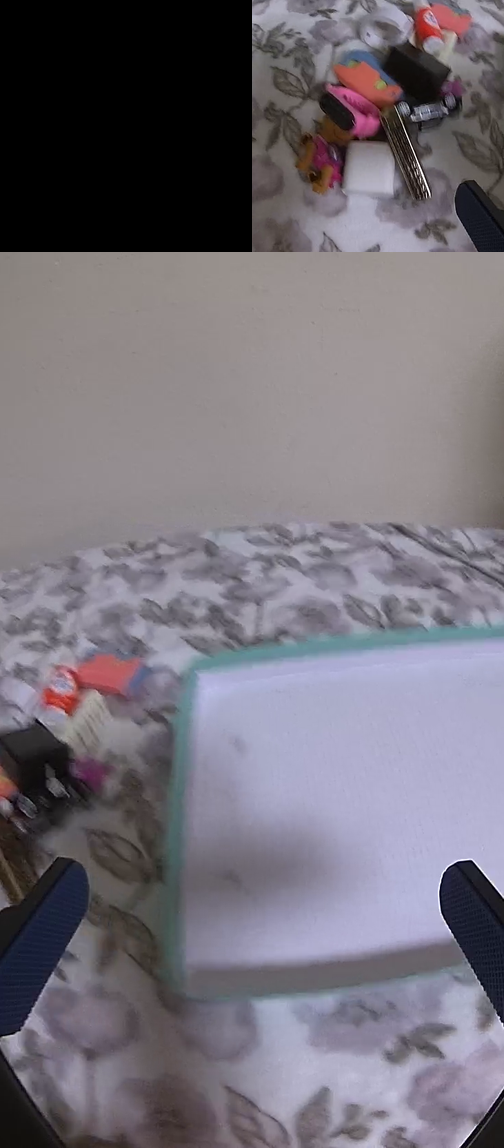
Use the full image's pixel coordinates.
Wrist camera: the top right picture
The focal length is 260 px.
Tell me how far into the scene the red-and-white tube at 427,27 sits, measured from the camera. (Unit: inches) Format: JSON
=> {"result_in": 9.5}
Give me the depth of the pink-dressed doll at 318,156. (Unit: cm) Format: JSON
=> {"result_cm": 21.6}
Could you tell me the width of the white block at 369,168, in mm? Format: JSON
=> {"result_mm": 42}
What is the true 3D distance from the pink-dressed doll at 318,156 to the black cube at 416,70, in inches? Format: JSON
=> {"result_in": 4.4}
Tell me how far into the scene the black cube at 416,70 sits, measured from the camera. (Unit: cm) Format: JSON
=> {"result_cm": 21.1}
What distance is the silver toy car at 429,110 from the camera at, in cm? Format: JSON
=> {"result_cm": 21.7}
